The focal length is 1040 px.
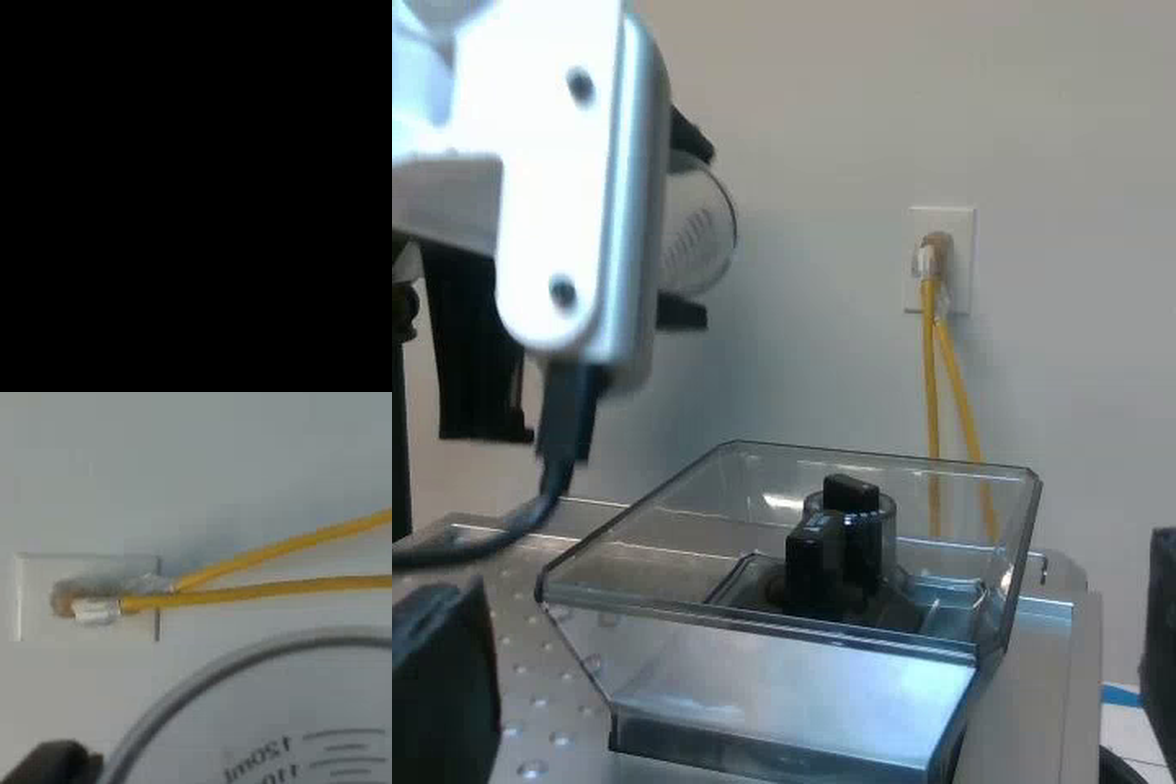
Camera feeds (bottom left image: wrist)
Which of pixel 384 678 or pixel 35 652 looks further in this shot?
pixel 35 652

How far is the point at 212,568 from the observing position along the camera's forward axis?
88.7 centimetres

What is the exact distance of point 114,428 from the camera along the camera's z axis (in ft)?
2.99

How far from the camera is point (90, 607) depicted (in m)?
0.84

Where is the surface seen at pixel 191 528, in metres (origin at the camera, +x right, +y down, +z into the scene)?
(-0.004, -0.053, 0.931)

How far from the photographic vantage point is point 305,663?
113 millimetres

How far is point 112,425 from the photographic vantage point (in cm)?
91.1

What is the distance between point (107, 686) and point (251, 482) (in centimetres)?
22.2

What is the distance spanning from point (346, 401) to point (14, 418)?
0.29 metres

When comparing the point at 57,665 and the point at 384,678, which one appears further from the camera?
the point at 57,665

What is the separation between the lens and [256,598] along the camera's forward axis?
932 mm

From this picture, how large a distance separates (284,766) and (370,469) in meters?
0.86

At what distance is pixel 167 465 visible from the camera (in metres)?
0.92

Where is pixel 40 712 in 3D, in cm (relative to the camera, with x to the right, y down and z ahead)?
(-13.2, 10.7, 91.4)

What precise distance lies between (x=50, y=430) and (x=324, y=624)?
29.3 cm

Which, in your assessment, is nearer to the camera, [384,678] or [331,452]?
[384,678]

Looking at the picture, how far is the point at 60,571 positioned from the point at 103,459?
10.3 centimetres

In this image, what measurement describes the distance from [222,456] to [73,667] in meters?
0.23

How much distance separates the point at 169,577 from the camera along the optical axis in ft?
3.05

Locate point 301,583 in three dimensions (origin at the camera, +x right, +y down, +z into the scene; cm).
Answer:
(9.3, -0.4, 92.0)

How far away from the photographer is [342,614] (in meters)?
0.94
